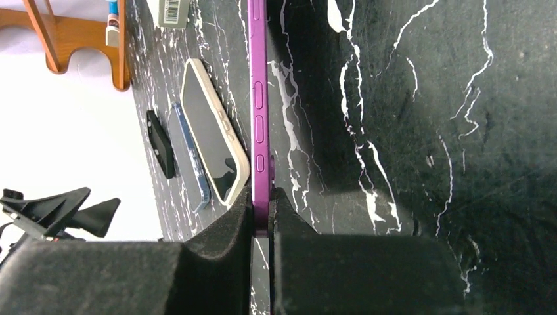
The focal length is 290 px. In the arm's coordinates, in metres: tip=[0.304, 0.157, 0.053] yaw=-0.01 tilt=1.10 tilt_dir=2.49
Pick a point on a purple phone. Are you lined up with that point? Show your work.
Purple phone: at (261, 163)
Spot straight below the gripper: (323, 178)
Error right in the picture ≈ 0.021 m, after correcting for the viewing angle (in raw pixels, the point is left of the landing spot)
Error up in the picture ≈ 0.024 m
Picture right, in the arm's axes = (cos(yaw), sin(yaw)) = (cos(-0.01), sin(-0.01)) = (1.000, -0.010)
Picture up, in the arm's axes = (-sin(yaw), cos(yaw)) = (0.010, 1.000)
Move = error right * picture right + error up * picture up = 0.021 * (1.000, -0.010) + 0.024 * (0.010, 1.000) = (0.021, 0.024) m
Goal = tip + move = (0.304, 0.157) + (0.021, 0.024) = (0.325, 0.181) m
Distance to move = sqrt(0.021^2 + 0.024^2) = 0.032 m
Lined up (within 0.02 m)? 0.032 >= 0.02, so no
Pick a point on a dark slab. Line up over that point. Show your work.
Dark slab: at (412, 96)
Spot straight below the gripper: (323, 178)
Error right in the picture ≈ 0.050 m
Error up in the picture ≈ 0.052 m
Picture right, in the arm's axes = (cos(yaw), sin(yaw)) = (cos(-0.01), sin(-0.01)) = (1.000, -0.010)
Picture up, in the arm's axes = (-sin(yaw), cos(yaw)) = (0.010, 1.000)
Move = error right * picture right + error up * picture up = 0.050 * (1.000, -0.010) + 0.052 * (0.010, 1.000) = (0.051, 0.051) m
Goal = tip + move = (0.304, 0.157) + (0.051, 0.051) = (0.355, 0.208) m
Distance to move = sqrt(0.051^2 + 0.051^2) = 0.072 m
Lined up already (within 0.02 m)? 0.072 >= 0.02, so no
